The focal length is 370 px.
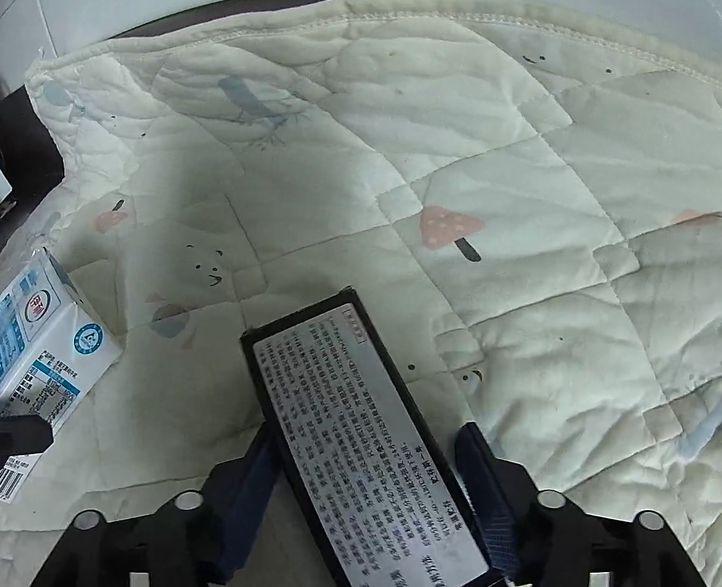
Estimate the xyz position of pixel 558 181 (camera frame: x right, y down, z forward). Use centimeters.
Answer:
(8.3, -5.0, 13.5)

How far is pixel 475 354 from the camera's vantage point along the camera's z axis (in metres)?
0.131

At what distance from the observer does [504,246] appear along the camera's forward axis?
0.482 ft

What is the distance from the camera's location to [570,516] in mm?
63

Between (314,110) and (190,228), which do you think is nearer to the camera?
(314,110)

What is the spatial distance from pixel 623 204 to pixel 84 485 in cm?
25.5

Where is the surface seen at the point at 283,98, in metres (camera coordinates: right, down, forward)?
(-0.037, -0.094, 0.155)

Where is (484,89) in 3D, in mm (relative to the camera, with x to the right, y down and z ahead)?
(47, -81, 122)

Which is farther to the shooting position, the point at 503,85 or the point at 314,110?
the point at 314,110

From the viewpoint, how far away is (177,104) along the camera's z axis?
16.9 centimetres

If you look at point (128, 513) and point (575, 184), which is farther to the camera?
point (575, 184)

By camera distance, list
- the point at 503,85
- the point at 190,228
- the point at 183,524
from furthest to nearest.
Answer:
the point at 190,228 > the point at 503,85 > the point at 183,524

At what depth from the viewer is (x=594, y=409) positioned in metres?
0.114

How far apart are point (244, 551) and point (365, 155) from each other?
0.533 ft

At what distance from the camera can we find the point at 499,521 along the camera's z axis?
7.2 cm

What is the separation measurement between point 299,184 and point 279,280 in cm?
5.3

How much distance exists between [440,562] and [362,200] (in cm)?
15.0

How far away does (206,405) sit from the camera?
0.126 m

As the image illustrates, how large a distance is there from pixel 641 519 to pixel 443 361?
0.291 ft

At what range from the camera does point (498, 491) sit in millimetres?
78

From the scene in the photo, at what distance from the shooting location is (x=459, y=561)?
73 mm

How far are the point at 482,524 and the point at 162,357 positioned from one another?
0.137 meters

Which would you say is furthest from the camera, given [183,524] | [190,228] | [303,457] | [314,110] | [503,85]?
[190,228]
